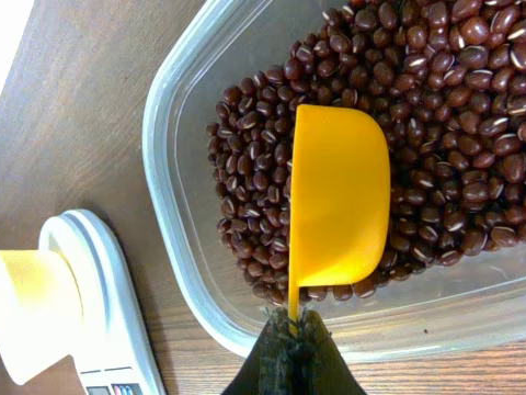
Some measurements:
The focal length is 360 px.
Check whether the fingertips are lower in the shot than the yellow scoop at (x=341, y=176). yes
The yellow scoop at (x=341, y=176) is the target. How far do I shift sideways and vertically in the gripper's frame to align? 1.2 centimetres to the right / 3.4 centimetres up
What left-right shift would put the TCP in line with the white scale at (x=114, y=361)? 17.2 centimetres to the left
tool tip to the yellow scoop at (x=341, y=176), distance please 4.3 centimetres
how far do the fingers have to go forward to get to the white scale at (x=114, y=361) 15.9 centimetres
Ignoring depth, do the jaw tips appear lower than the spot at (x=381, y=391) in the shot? no
